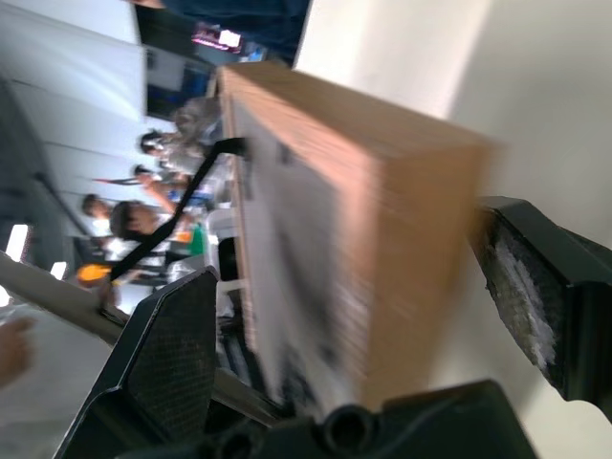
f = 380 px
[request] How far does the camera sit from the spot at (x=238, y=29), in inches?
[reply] 34.8 inches
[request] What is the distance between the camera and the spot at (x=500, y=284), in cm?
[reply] 8.0 centimeters
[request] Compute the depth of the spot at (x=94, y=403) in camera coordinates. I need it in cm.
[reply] 6.1 centimeters
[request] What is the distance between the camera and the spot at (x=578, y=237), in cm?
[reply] 7.0 centimeters
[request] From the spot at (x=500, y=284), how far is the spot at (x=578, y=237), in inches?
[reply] 0.7 inches
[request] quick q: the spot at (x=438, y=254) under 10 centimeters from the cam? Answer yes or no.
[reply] yes
